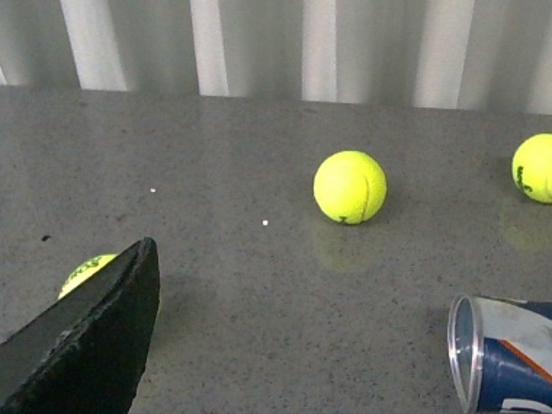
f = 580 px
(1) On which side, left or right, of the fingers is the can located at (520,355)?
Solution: right
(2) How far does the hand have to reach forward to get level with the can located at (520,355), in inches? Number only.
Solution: 6.5
